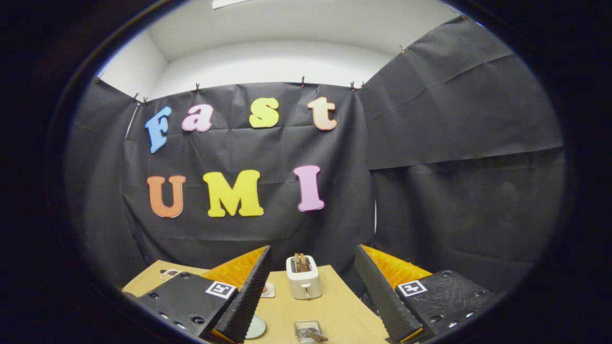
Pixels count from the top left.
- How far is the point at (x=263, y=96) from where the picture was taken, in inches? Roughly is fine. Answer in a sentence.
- Measured from the camera, the point at (x=263, y=96) is 42 inches away.
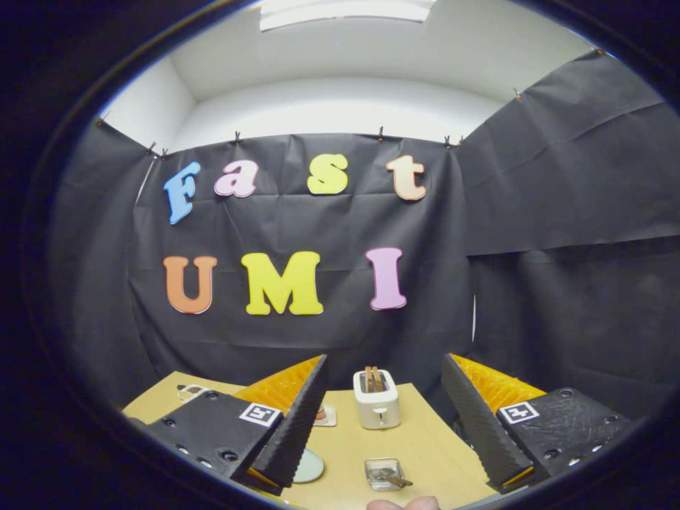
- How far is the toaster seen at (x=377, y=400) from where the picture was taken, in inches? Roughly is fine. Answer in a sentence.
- Measured from the camera, the toaster seen at (x=377, y=400) is 19 inches away.
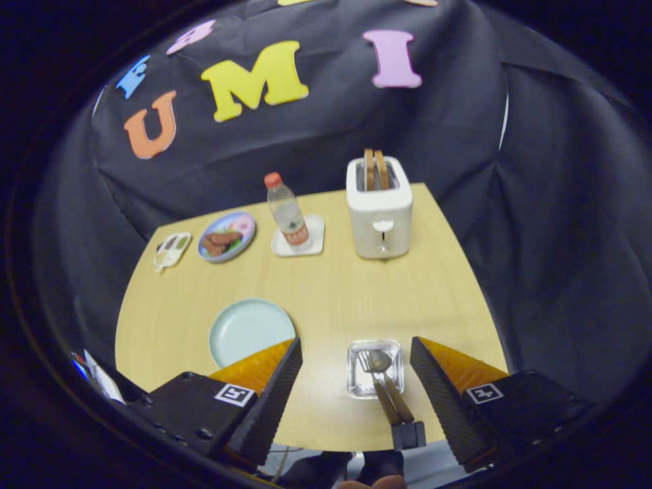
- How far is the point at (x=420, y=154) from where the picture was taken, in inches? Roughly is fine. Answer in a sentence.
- Measured from the camera, the point at (x=420, y=154) is 26 inches away.
